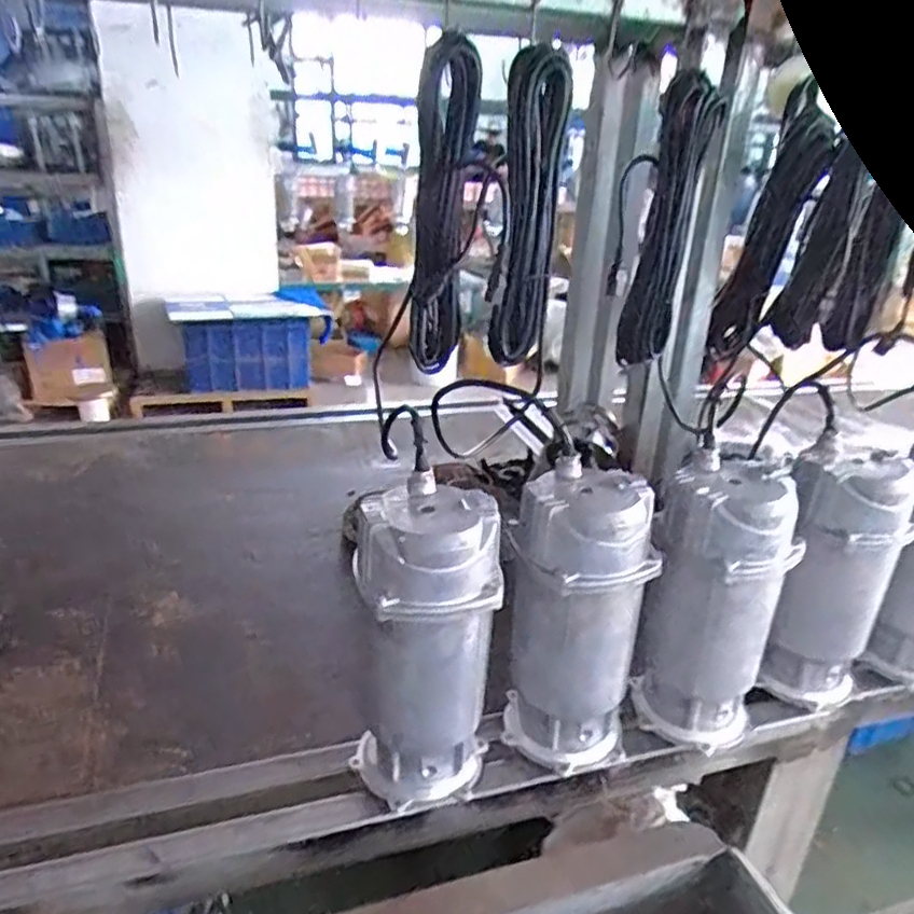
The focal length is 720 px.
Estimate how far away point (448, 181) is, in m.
0.79
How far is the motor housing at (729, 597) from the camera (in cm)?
76.4
